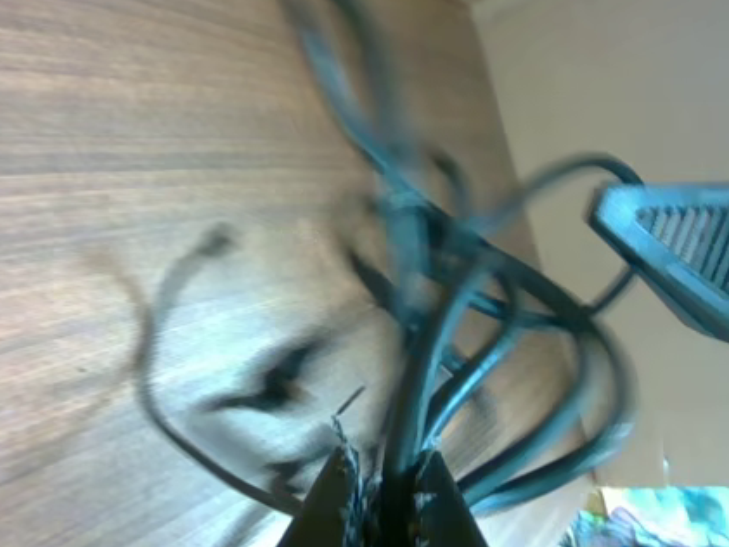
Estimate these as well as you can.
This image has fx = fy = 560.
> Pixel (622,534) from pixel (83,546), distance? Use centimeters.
263.4 centimetres
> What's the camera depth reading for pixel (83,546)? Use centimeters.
32.6 centimetres
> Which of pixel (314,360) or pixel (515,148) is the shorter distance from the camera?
Pixel (314,360)
